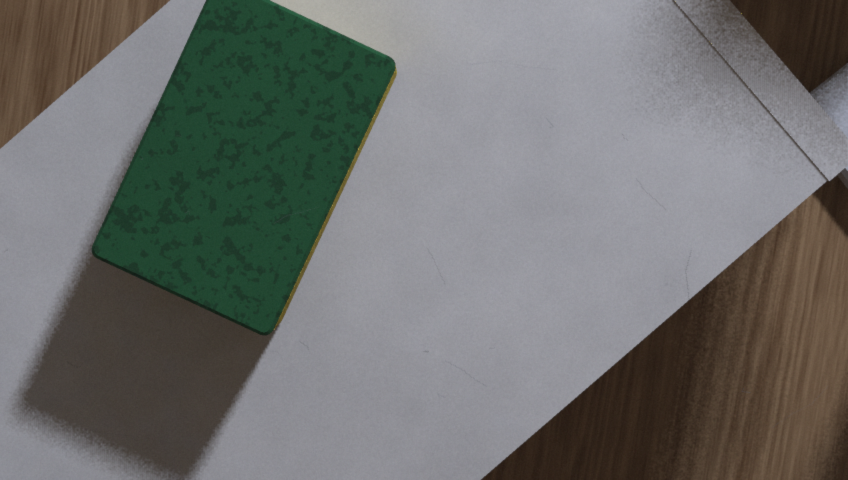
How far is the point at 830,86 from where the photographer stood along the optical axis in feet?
2.42

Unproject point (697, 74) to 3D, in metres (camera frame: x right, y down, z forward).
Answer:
(0.082, -0.050, 0.562)

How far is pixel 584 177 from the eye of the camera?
0.56 metres

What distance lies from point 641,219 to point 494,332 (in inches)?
2.21

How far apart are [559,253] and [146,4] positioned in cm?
25.9

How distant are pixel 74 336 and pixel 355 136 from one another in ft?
0.37

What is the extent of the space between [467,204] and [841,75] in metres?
0.24

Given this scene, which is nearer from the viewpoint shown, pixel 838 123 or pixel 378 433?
pixel 378 433

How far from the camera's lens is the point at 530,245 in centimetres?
56.4

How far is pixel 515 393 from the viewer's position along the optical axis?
0.56m

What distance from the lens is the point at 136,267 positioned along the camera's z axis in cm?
52.4

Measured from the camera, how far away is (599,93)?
56.2cm

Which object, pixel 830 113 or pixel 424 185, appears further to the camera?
pixel 830 113

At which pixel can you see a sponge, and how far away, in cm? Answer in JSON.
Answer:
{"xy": [245, 160], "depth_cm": 52.3}

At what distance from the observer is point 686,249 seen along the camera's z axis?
56.4 cm

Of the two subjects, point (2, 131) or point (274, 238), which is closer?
point (274, 238)

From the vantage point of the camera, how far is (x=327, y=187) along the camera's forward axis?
0.52 metres

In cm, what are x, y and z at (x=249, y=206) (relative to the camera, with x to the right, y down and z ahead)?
(-4.9, -0.9, 52.4)
